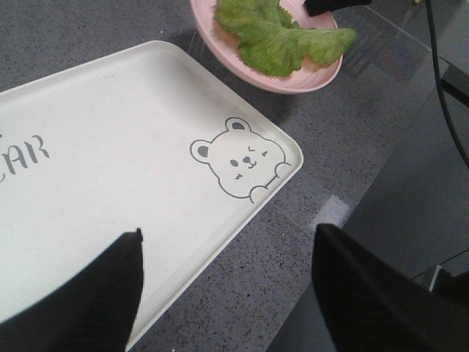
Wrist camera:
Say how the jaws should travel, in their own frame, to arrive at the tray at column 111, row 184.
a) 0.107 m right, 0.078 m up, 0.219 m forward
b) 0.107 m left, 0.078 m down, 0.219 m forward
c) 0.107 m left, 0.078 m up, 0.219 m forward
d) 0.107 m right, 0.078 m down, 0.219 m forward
b
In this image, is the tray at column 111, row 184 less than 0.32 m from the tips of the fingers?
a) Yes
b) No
a
